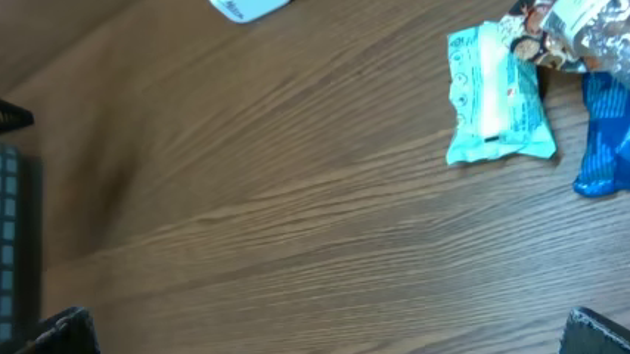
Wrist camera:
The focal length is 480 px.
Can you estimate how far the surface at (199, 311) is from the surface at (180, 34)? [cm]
About 36.9 centimetres.
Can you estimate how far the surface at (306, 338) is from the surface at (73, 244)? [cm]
About 42.8 centimetres.
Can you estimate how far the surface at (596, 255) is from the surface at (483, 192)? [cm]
About 9.2 centimetres.
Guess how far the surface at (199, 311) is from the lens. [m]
About 0.538 metres.
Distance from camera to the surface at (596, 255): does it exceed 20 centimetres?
Yep.
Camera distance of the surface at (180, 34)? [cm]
About 65.4 centimetres.
